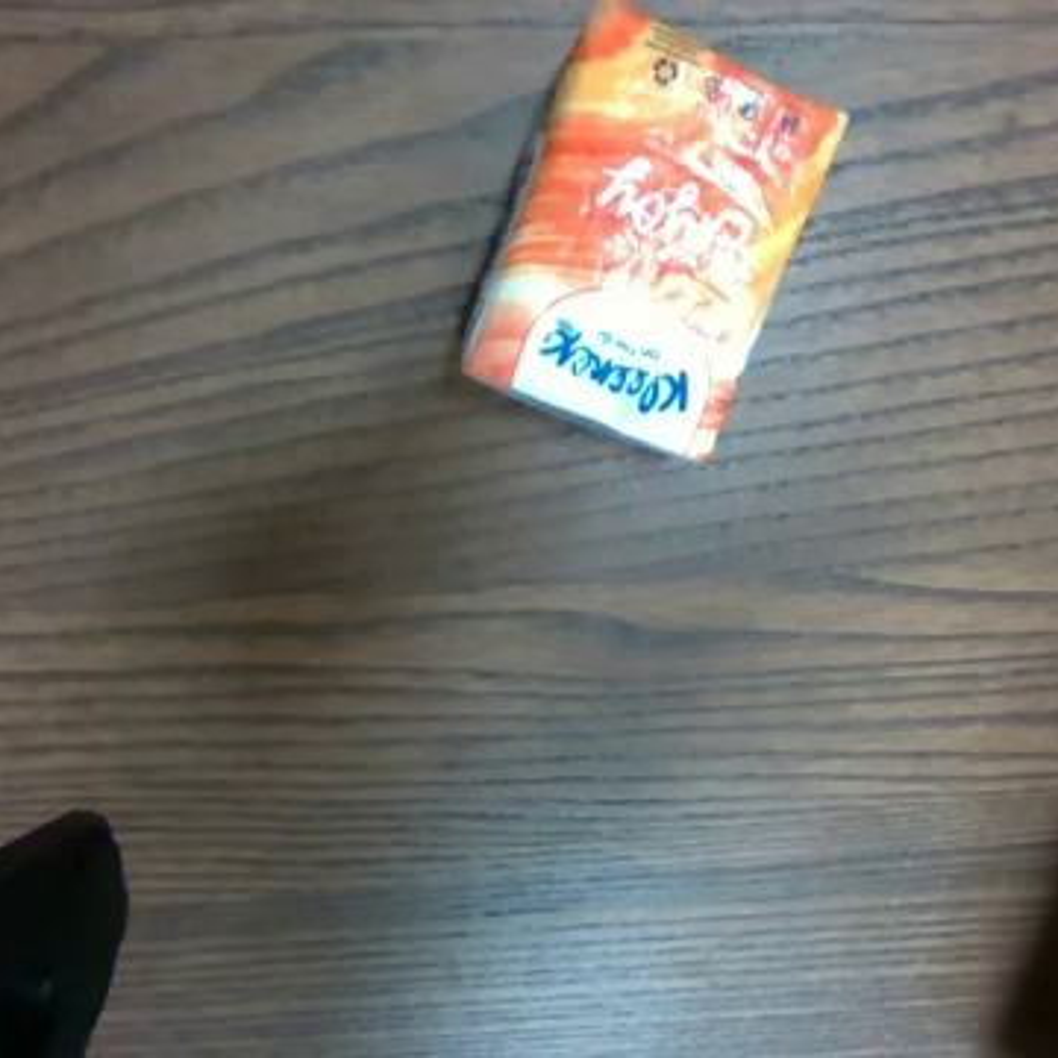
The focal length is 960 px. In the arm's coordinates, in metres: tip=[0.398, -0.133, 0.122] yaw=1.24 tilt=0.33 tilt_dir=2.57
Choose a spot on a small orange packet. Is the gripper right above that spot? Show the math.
Small orange packet: at (683, 151)
Spot straight below the gripper: (554, 602)
Error right in the picture ≈ 0.022 m
Error up in the picture ≈ 0.093 m
Picture right, in the arm's axes = (cos(yaw), sin(yaw)) = (cos(1.24), sin(1.24)) = (0.325, 0.946)
Picture up, in the arm's axes = (-sin(yaw), cos(yaw)) = (-0.946, 0.325)
Move = error right × picture right + error up × picture up = 0.022 × (0.325, 0.946) + 0.093 × (-0.946, 0.325) = (-0.081, 0.051) m
Goal = tip + move = (0.398, -0.133) + (-0.081, 0.051) = (0.317, -0.082) m
Distance to move = √((-0.081)² + 0.051²) = 0.096 m
Lined up (within 0.02 m)? 0.096 ≥ 0.02, so no
